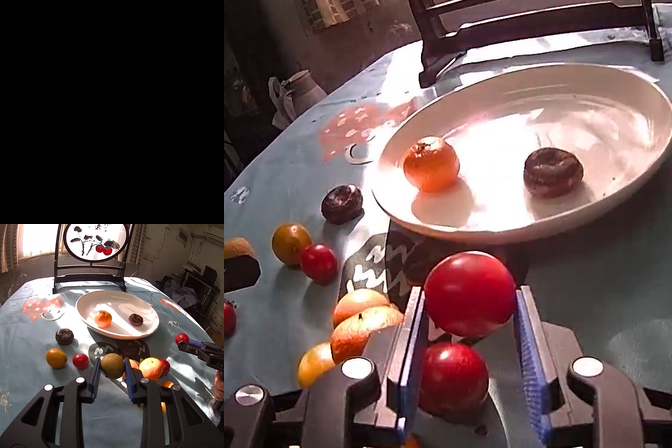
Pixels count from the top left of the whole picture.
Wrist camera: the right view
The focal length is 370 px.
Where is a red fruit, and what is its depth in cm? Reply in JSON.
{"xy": [469, 301], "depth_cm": 10.9}
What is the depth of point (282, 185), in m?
0.433
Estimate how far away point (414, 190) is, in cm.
30.9
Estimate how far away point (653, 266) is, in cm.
19.2
